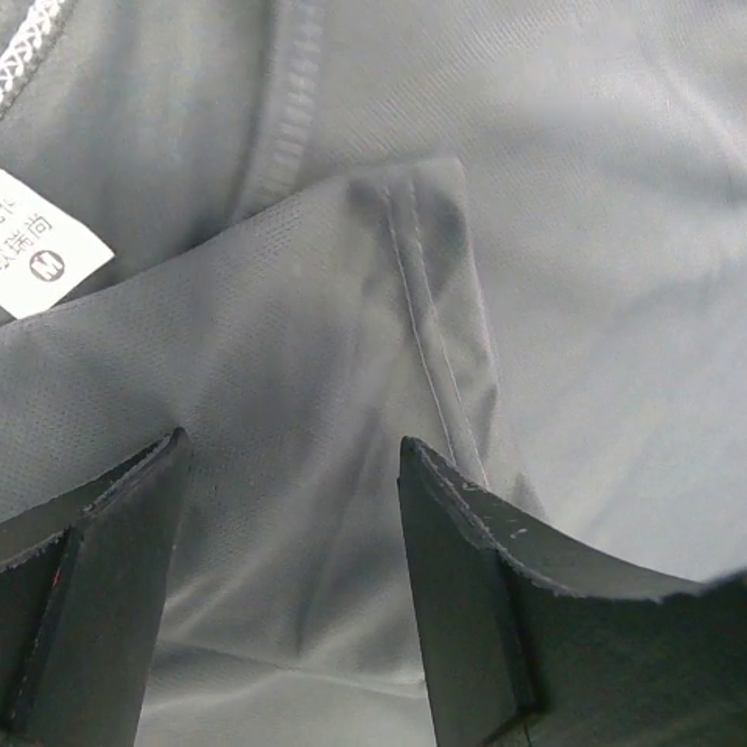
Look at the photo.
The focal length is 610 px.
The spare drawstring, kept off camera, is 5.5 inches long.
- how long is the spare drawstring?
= 5.5 inches
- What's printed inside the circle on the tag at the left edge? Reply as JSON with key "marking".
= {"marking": "M"}
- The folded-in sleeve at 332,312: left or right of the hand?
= right
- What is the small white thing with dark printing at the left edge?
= It's a label or tag on the garment.
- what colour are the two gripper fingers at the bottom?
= Black or very dark grey
